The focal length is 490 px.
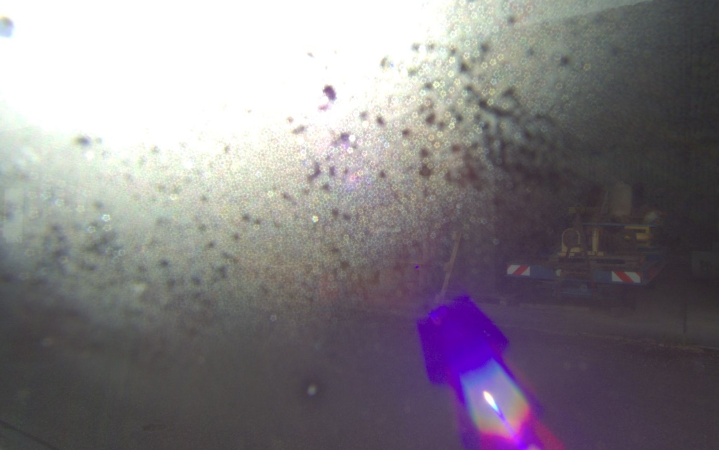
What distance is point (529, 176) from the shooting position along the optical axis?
9.61m

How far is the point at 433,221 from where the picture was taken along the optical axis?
928cm

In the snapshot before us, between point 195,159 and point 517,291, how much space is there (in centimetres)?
2269

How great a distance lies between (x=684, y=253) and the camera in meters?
11.8

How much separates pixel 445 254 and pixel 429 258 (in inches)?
27.5

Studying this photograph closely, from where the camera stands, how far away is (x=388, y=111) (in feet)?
53.5

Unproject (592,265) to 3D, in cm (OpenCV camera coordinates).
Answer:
(317, 53, 651)

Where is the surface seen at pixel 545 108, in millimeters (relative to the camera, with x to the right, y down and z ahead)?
(5653, -3397, 14547)

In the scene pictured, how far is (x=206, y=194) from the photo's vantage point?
63.6 feet

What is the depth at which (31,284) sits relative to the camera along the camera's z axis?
10746mm

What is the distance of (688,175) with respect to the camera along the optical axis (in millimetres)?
17009

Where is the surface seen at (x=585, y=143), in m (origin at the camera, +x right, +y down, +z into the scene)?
(8.71, -3.03, 18.41)

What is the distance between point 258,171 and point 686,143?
2199 centimetres

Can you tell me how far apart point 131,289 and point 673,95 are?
13960mm

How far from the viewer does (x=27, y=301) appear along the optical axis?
8765 millimetres

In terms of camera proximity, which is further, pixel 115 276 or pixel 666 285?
pixel 115 276

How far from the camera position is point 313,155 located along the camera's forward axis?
913 inches

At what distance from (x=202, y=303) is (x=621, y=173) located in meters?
16.5

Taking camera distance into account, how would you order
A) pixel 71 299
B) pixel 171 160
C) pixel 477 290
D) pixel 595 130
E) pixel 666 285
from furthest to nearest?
pixel 171 160
pixel 595 130
pixel 666 285
pixel 71 299
pixel 477 290

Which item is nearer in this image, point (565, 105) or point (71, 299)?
point (71, 299)

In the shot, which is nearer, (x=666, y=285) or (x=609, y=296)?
(x=609, y=296)

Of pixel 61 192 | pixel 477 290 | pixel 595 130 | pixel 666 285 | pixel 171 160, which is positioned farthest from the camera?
pixel 171 160

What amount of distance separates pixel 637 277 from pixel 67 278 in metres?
11.9
